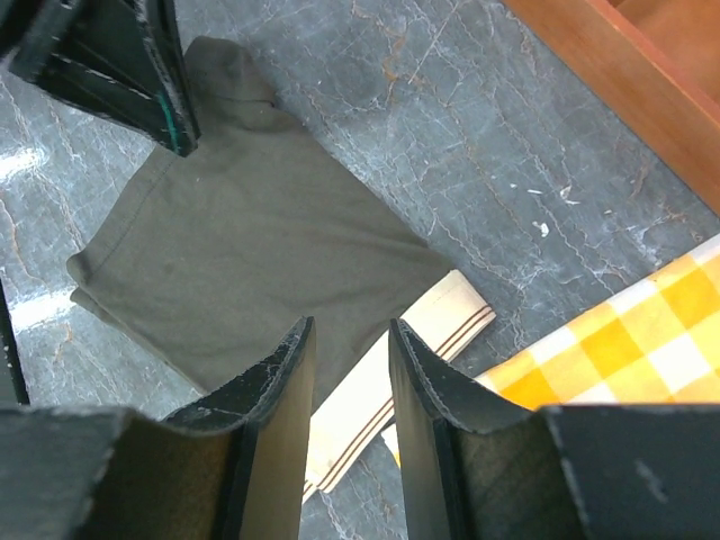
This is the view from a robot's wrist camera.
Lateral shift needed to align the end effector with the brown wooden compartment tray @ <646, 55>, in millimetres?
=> right 143 mm
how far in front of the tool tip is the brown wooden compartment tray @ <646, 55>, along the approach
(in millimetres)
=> 135 mm
